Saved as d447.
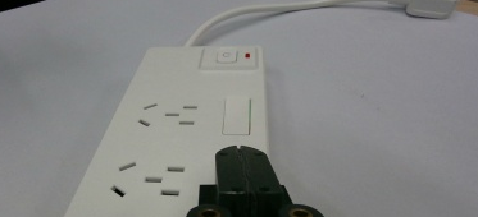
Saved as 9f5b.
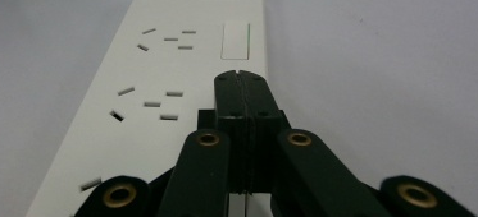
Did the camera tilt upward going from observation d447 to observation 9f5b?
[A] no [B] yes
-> A
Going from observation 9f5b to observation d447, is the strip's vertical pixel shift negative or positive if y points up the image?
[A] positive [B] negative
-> B
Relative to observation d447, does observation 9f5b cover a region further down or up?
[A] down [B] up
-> A
